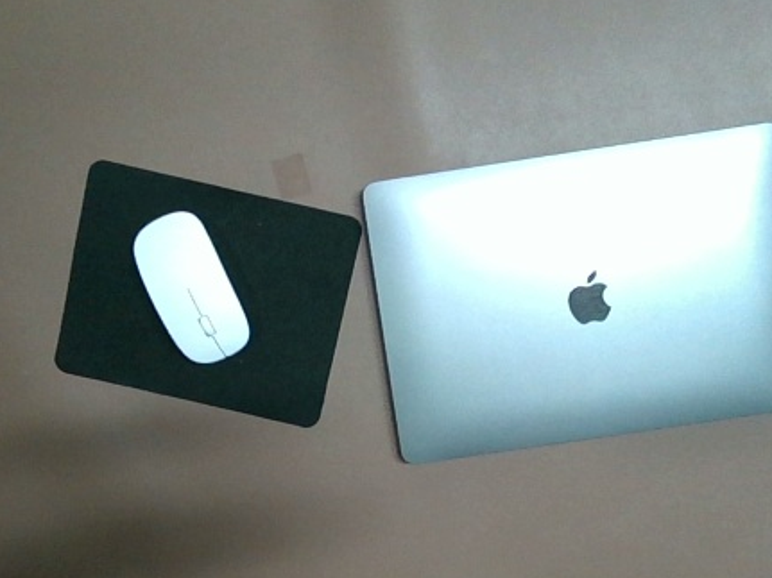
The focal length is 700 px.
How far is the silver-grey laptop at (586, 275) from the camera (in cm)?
51.4
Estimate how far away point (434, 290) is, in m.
0.510
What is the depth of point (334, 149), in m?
0.504
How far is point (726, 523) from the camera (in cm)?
53.3
